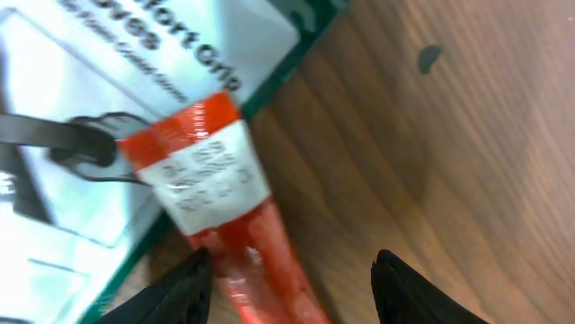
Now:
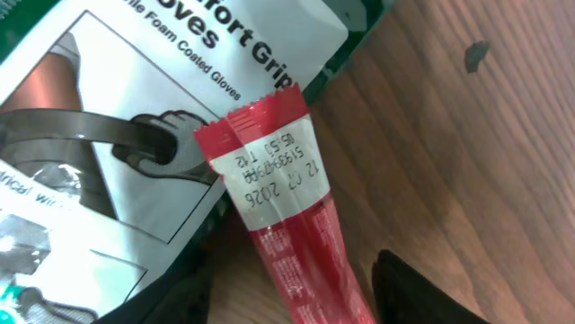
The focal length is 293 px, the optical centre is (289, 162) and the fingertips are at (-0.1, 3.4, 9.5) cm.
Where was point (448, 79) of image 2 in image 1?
[402, 80]
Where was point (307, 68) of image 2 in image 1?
[258, 71]
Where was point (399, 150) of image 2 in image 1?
[354, 150]
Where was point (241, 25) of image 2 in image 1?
[185, 27]
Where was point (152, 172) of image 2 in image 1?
[93, 175]
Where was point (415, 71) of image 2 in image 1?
[368, 71]
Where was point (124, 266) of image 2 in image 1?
[67, 274]
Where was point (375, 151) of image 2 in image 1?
[329, 151]
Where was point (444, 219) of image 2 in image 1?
[401, 217]
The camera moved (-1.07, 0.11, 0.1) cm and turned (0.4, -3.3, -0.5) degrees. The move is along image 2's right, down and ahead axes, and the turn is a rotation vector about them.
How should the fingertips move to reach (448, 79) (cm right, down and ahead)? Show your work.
Match in image 1: (402, 80)
Lens distortion: small
Corrected for the turn = (402, 80) rotated by (-0.4, 3.3, 0.5) degrees = (422, 81)
Parallax in x = 422 − 448 = -26 px
Pixels from centre = 422 − 289 = 133 px
Depth = (focal length × move right − pixels from centre × move ahead) / parallax = (293 × (-1.07) − 133 × 0.1) / (-26) = (-313.51 − 13.3) / (-26) = -326.81 / (-26) = 12.6 cm
Right of the camera = (x − centre x) × depth / focal length = (448 − 289) × 12.6 / 293 = 6.8 cm
Down from the camera = (y − centre y) × depth / focal length = (79 − 162) × 12.6 / 293 = -3.6 cm
Offset = (right, down, depth) − fingertips = (6.8, -3.6, 12.6) − (-0.1, 3.4, 9.5) = (6.9, -7.0, 3.1) cm
Is that point where the fingertips would close? no
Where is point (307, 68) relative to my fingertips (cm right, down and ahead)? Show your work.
Match in image 1: (258, 71)
Lens distortion: small
Corrected for the turn = (258, 71) rotated by (-0.4, 3.3, 0.5) degrees = (276, 73)
Parallax in x = 276 − 307 = -31 px
Pixels from centre = 276 − 289 = -13 px
Depth = (focal length × move right − pixels from centre × move ahead) / parallax = (293 × (-1.07) − (-13) × 0.1) / (-31) = (-313.51 − (-1.3)) / (-31) = -312.21 / (-31) = 10.1 cm
Right of the camera = (x − centre x) × depth / focal length = (307 − 289) × 10.1 / 293 = 0.6 cm
Down from the camera = (y − centre y) × depth / focal length = (68 − 162) × 10.1 / 293 = -3.2 cm
Offset = (right, down, depth) − fingertips = (0.6, -3.2, 10.1) − (-0.1, 3.4, 9.5) = (0.7, -6.6, 0.6) cm
Is that point where the fingertips would close? no
